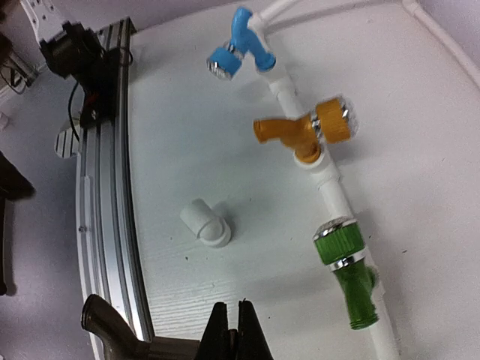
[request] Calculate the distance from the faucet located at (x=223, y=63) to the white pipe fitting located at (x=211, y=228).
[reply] approx. 18.5 cm
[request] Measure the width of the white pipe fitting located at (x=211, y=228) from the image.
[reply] approx. 3.1 cm
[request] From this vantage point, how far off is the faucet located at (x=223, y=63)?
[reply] approx. 27.5 cm
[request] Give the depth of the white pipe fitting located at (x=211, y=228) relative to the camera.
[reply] approx. 26.9 cm
